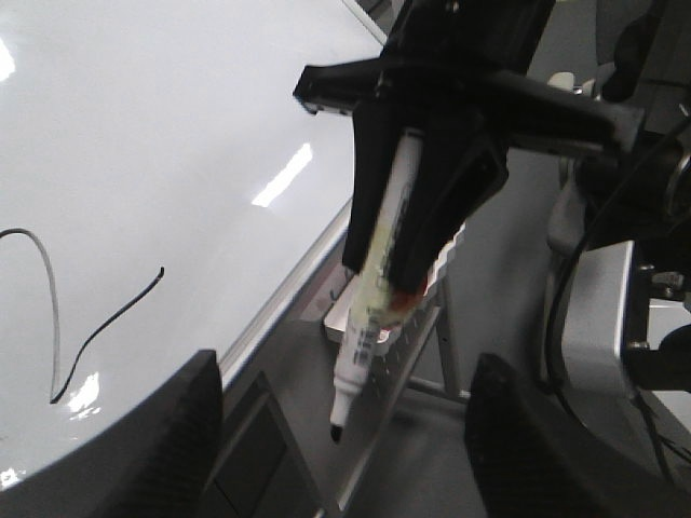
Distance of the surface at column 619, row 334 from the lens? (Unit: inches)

The depth is 7.9 inches.

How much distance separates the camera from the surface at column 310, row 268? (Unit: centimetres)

I'd estimate 51.8 centimetres.

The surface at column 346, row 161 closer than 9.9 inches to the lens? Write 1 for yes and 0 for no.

0

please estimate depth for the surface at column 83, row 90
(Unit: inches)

17.6 inches from the camera.

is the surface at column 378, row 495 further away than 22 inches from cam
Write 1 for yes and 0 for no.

1

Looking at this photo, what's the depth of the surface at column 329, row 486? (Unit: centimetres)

About 70.2 centimetres from the camera.

